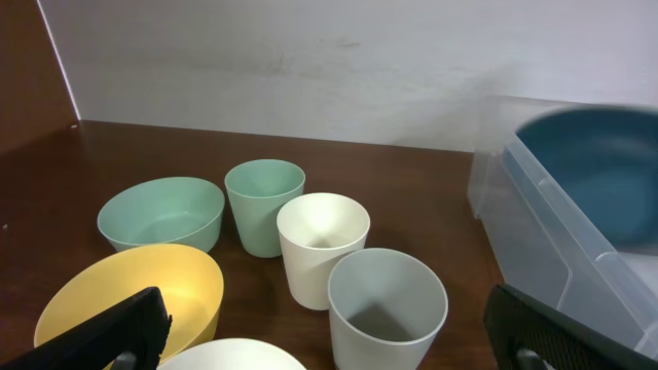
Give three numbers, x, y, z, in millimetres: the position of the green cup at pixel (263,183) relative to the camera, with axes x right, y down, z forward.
[-74, -3, 372]
